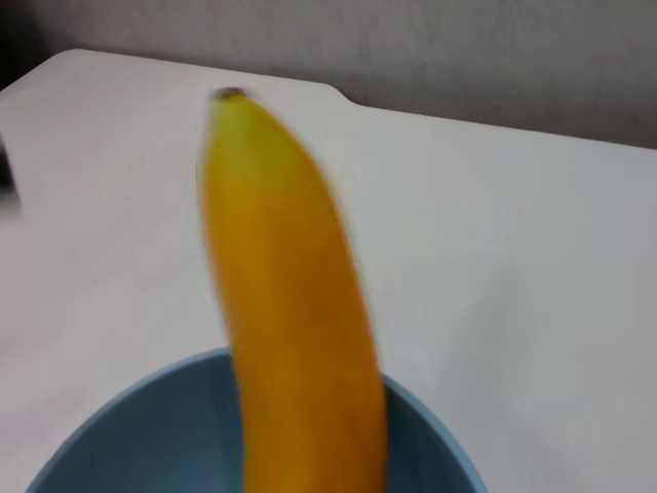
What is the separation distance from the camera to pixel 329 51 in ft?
1.80

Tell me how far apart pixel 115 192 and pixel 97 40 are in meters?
0.31

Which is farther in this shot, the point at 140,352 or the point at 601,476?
the point at 140,352

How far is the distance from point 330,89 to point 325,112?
3.7 cm

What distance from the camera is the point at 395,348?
33.8 centimetres

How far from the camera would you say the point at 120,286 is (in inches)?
16.61

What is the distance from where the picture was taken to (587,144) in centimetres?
43.6

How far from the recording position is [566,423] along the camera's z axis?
28.9 cm

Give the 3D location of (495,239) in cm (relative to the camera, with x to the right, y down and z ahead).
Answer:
(9.9, -0.5, 38.5)

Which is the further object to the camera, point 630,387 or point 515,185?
point 515,185

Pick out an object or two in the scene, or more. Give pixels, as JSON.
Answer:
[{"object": "banana", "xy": [293, 319]}, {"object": "bowl", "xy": [134, 432]}]

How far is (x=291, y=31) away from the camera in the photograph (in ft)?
1.83

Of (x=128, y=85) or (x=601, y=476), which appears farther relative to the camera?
(x=128, y=85)

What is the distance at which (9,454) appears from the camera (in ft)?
1.10

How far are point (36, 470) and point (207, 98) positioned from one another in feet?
1.24

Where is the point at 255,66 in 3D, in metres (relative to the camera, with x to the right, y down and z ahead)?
(-0.079, -0.179, 0.615)

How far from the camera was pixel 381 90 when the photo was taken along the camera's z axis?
1.805ft

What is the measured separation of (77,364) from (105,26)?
1.519 ft
